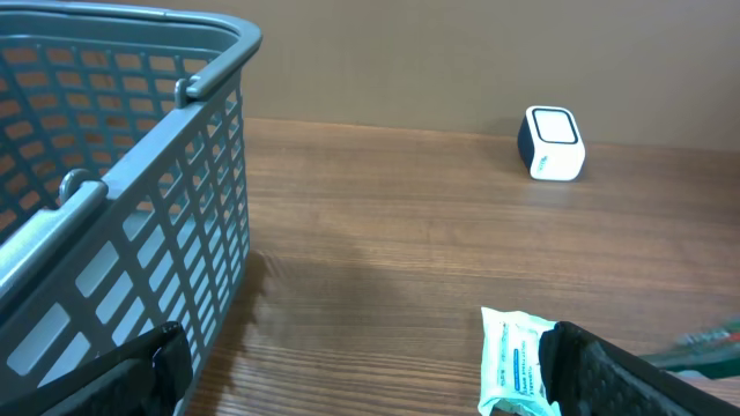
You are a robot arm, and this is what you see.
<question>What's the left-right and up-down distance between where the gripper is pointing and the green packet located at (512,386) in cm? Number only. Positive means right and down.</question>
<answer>(+13.3, +23.1)</answer>
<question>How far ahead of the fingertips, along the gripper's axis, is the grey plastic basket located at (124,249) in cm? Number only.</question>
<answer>9.5</answer>
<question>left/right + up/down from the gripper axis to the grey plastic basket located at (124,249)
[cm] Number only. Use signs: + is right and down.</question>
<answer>(-12.9, +3.3)</answer>
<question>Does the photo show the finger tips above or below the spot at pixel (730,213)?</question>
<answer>below</answer>
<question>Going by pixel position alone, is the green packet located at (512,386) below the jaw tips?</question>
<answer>yes</answer>
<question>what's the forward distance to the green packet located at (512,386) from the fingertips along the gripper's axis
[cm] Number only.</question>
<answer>17.0</answer>
